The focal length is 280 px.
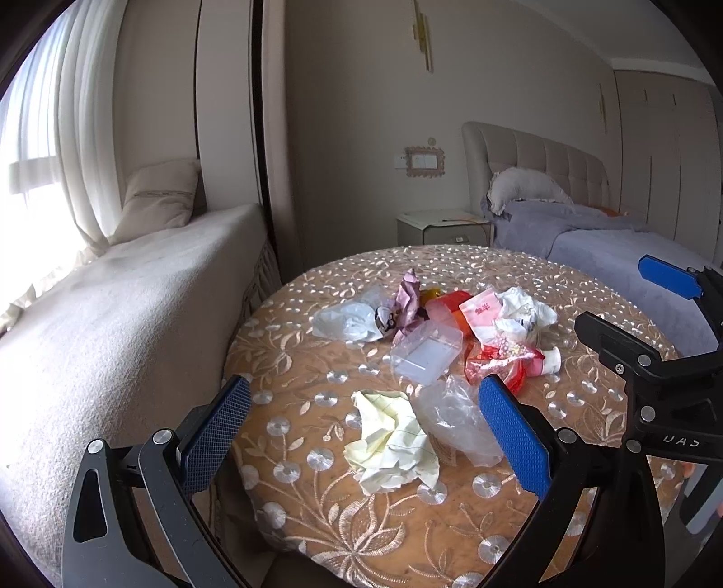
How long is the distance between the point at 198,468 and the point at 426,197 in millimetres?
1816

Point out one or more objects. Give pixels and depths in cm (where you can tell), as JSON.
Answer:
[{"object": "red wrapper", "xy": [497, 362], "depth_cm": 25.9}, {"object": "clear plastic tray", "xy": [427, 351]}, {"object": "purple wrapper", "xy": [409, 299], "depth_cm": 36.8}, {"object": "embroidered orange cloth", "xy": [316, 362], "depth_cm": 34.0}, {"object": "crumpled yellow paper", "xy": [391, 441], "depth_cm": 16.2}, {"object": "cushioned window bench", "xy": [113, 308]}]

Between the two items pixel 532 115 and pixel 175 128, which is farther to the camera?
pixel 532 115

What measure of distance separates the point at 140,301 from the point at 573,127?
3.017m

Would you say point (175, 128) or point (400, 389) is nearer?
point (400, 389)

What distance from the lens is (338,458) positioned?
8.56 inches

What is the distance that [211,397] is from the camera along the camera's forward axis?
0.890ft

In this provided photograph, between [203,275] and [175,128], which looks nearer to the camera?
[203,275]

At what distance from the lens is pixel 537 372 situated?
0.870 ft

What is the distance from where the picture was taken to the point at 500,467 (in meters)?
0.189

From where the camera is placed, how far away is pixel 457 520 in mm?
155

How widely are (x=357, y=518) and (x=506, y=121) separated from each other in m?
2.250

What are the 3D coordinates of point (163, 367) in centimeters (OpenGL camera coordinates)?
(-17.7, -5.7, -19.5)

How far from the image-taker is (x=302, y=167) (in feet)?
4.584

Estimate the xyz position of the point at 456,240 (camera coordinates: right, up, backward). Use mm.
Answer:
(504, 335, -1436)

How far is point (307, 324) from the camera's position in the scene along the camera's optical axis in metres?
0.418

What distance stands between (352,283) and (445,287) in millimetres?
177

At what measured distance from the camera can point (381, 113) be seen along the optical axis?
53.59 inches
